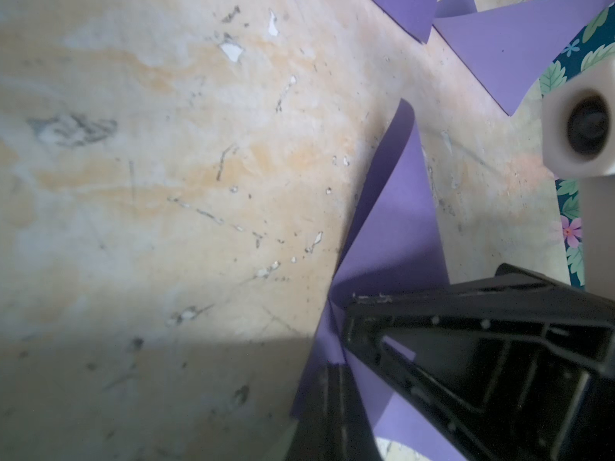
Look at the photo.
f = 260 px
> Give me the fingertip distance to the paper seen at [396, 222]. Report lengths in centimetres. Leave out the unit.
6.2
